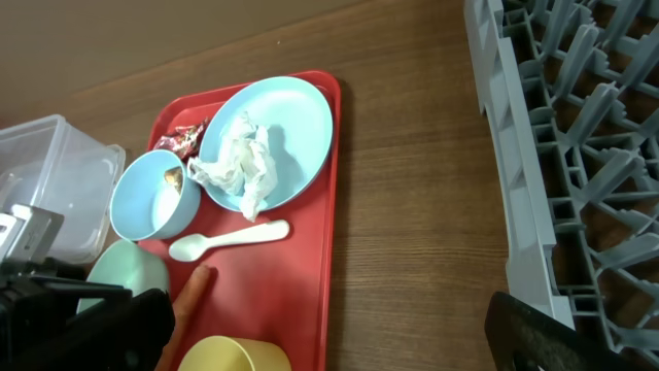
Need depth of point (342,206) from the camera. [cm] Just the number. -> 36.4
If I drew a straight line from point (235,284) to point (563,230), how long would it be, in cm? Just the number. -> 32.1
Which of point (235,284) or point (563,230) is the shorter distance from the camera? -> point (563,230)
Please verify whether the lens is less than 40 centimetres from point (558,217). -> yes
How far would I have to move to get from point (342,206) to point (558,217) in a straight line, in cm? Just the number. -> 19.8
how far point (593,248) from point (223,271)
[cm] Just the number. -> 35.7
